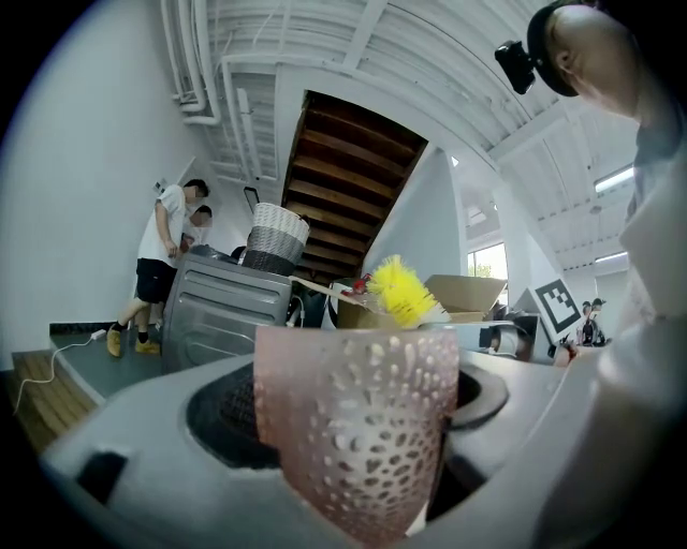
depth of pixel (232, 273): 55.9 cm.
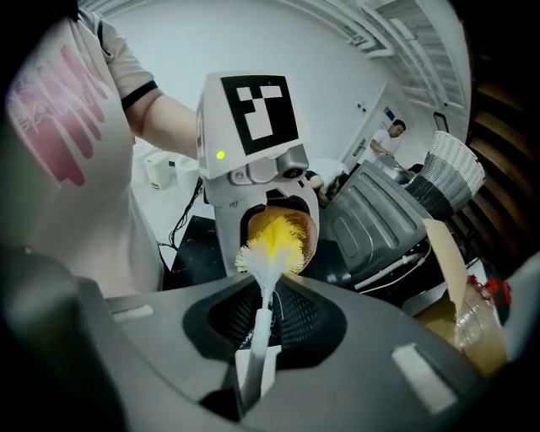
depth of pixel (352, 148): 176.2 cm.
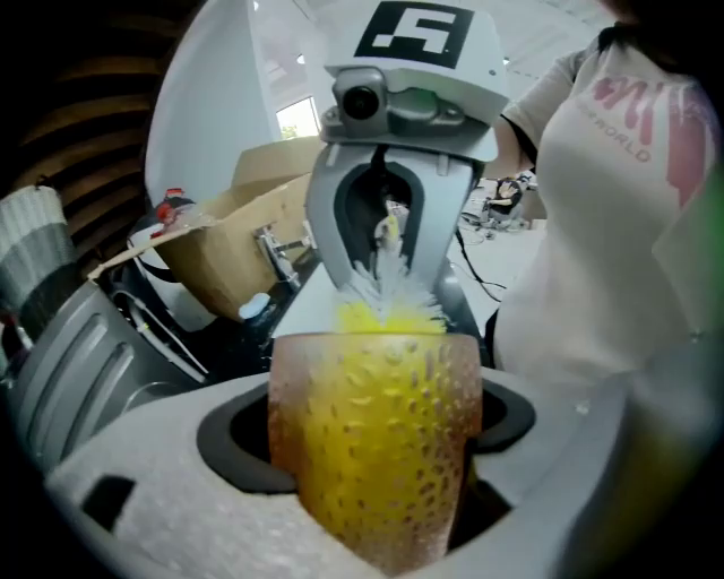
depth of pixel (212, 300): 53.4 cm.
